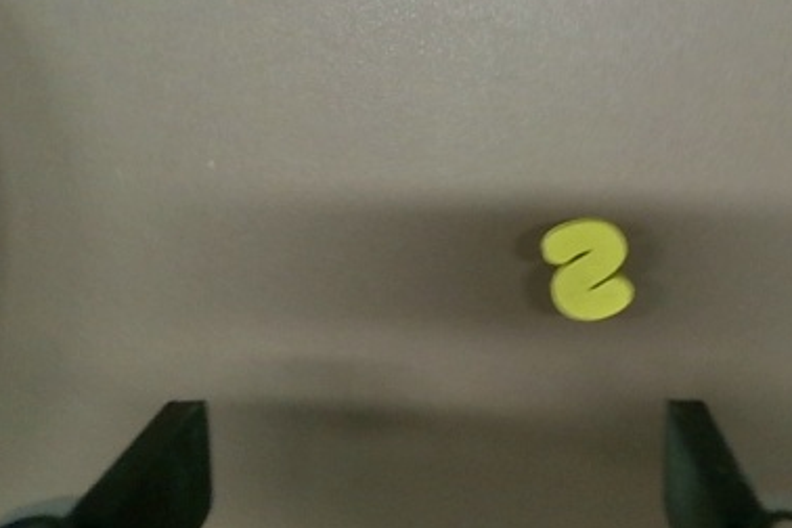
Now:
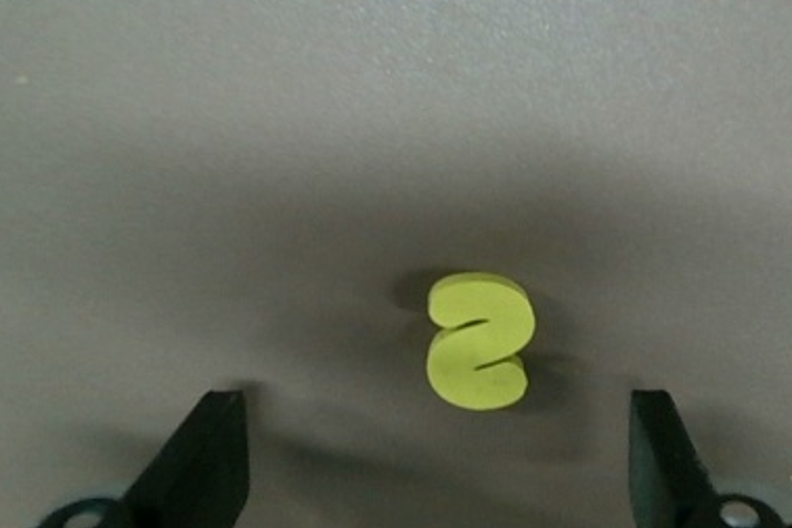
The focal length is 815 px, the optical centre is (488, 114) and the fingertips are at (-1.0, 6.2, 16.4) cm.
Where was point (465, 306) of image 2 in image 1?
[572, 245]
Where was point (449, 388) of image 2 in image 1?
[573, 308]
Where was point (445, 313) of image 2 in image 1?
[557, 253]
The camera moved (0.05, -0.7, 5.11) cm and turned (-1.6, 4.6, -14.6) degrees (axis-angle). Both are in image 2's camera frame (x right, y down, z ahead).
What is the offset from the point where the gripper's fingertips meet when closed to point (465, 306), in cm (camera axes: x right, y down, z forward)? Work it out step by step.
In image 1: (572, 245)
Lens distortion: small
Without the rotation = (572, 245) rotated by (1.6, -4.6, 14.6) degrees = (474, 230)
Parallax in y = 230 - 306 = -76 px
Pixels from centre = 230 - 114 = 116 px
Depth = (focal length * move down - pixels from centre * move ahead) / parallax = (815 * (-0.7) - 116 * 5.11) / (-76) = (-570.5 - 592.76) / (-76) = -1163.26 / (-76) = 15.3 cm
Right of the camera = (x - centre x) * depth / focal length = (465 - 488) * 15.3 / 815 = -0.4 cm
Down from the camera = (y - centre y) * depth / focal length = (306 - 114) * 15.3 / 815 = 3.6 cm
From the fingertips = (right, down, depth) - fingertips = (-0.4, 3.6, 15.3) - (-1.0, 6.2, 16.4) = (0.6, -2.6, -1.1) cm
Between the fingers? no
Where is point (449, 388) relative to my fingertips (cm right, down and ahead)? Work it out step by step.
In image 1: (573, 308)
Lens distortion: small
Without the rotation = (573, 308) rotated by (1.6, -4.6, 14.6) degrees = (459, 291)
Parallax in y = 291 - 388 = -97 px
Pixels from centre = 291 - 114 = 177 px
Depth = (focal length * move down - pixels from centre * move ahead) / parallax = (815 * (-0.7) - 177 * 5.11) / (-97) = (-570.5 - 904.47) / (-97) = -1474.97 / (-97) = 15.2 cm
Right of the camera = (x - centre x) * depth / focal length = (449 - 488) * 15.2 / 815 = -0.7 cm
Down from the camera = (y - centre y) * depth / focal length = (388 - 114) * 15.2 / 815 = 5.1 cm
From the fingertips = (right, down, depth) - fingertips = (-0.7, 5.1, 15.2) - (-1.0, 6.2, 16.4) = (0.3, -1.1, -1.2) cm
Between the fingers? maybe
